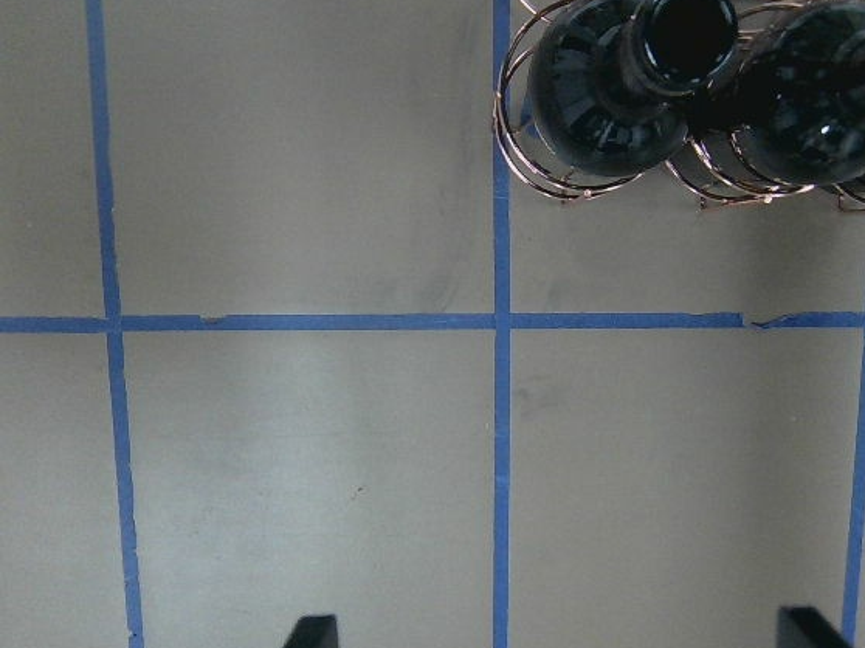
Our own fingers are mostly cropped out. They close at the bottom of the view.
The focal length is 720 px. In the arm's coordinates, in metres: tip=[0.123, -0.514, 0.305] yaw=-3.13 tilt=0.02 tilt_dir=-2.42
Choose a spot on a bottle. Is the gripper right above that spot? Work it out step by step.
Bottle: at (583, 104)
Where the gripper would land: (513, 413)
Gap right in the image ≈ 0.023 m
Gap up in the image ≈ 0.148 m
Image right, in the arm's axes = (cos(yaw), sin(yaw)) = (cos(-3.13), sin(-3.13)) = (-1.000, -0.012)
Image up, in the arm's axes = (-sin(yaw), cos(yaw)) = (0.012, -1.000)
Move = gap right × image right + gap up × image up = 0.023 × (-1.000, -0.012) + 0.148 × (0.012, -1.000) = (-0.021, -0.148) m
Goal = tip + move = (0.123, -0.514) + (-0.021, -0.148) = (0.102, -0.662) m
Length of the move = √((-0.021)² + (-0.148)²) = 0.149 m
Lined up (within 0.02 m)? 0.149 ≥ 0.02, so no
